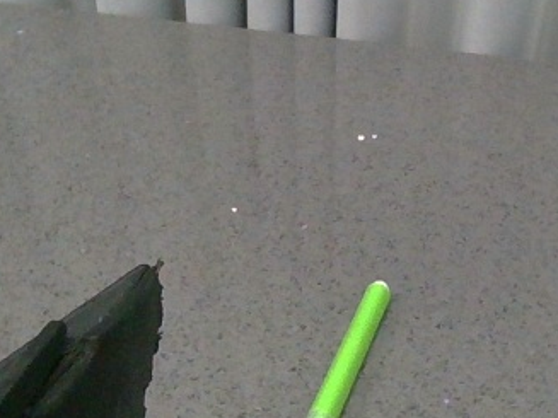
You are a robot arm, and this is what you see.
depth from camera for the green marker located at (338,379)
Answer in meters. No need to be exact. Use a full sentence. The estimated depth of the green marker located at (338,379) from the camera is 0.36 m.
the depth at the surface at (326,296)? Answer in meters. No need to be exact. Use a full sentence. The surface at (326,296) has a depth from the camera of 0.42 m.
Which one is closer up, the surface at (306,79) or the surface at (33,408)? Use a full sentence. From the camera's viewpoint, the closer of the surface at (306,79) and the surface at (33,408) is the surface at (33,408).
I want to know how far the surface at (152,340) is from the camera. Answer in meters. No need to be exact. Use a full sentence. Looking through the camera, the surface at (152,340) is about 0.10 m away.
